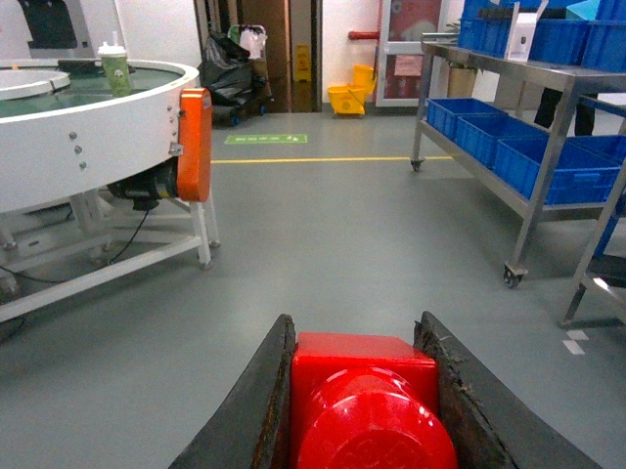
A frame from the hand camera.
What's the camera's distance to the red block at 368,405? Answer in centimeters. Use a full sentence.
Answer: The estimated depth of the red block at 368,405 from the camera is 7 cm.
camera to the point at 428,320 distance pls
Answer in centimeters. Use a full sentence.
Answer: The camera sees the point at 428,320 at a depth of 10 cm.
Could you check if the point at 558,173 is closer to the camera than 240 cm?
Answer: Yes
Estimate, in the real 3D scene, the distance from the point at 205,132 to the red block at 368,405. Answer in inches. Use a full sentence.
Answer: A straight line from the point at 205,132 to the red block at 368,405 would be 64 in long.
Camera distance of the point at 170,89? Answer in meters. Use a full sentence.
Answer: Along the camera's viewing axis, the point at 170,89 is 1.44 m out.
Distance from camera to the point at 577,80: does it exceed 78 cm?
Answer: Yes
